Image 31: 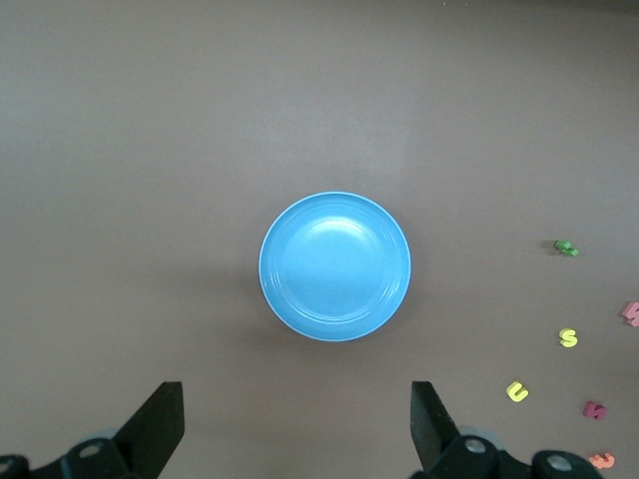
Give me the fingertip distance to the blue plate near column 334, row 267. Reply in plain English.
Distance from the fingertips to the blue plate near column 334, row 267: 0.358m.
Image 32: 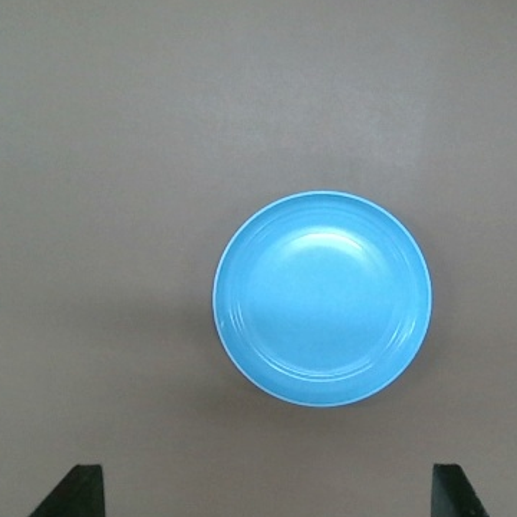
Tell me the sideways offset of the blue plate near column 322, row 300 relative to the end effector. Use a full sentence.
Lining my fingers up with the blue plate near column 322, row 300 takes a sideways move of 0.026m to the right.
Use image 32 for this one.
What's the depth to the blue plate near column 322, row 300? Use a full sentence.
From the lens, the blue plate near column 322, row 300 is about 0.520m away.
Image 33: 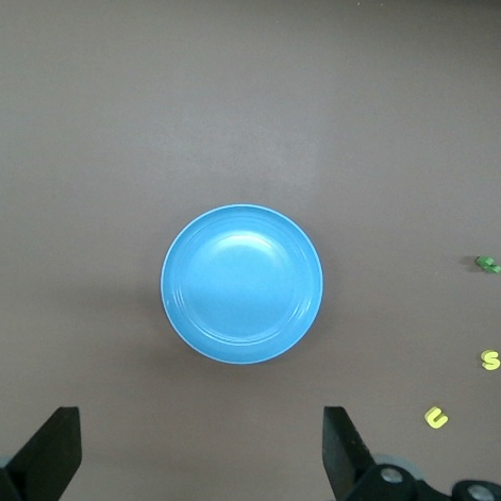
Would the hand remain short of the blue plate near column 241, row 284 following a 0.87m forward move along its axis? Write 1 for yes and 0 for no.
0
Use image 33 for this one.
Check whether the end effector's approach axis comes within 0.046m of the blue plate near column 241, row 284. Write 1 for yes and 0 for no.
1
